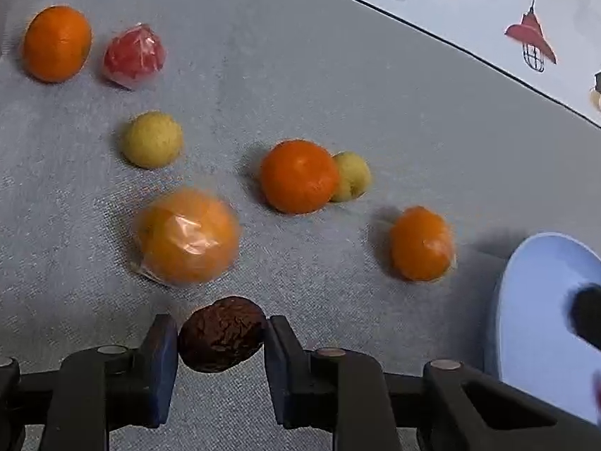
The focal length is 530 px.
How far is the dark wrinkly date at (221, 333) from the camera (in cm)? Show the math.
Real span ~ 1.9 cm
Endpoints: (209, 305), (236, 365)
Apparent span = sqrt((236 - 209)**2 + (365 - 305)**2) = 66 px
Distance from the camera = focal length * real span / apparent span = 530 * 1.9 / 66 = 15.3 cm
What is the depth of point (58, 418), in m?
0.075
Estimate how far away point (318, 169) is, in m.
0.245
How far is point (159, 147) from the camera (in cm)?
23.3
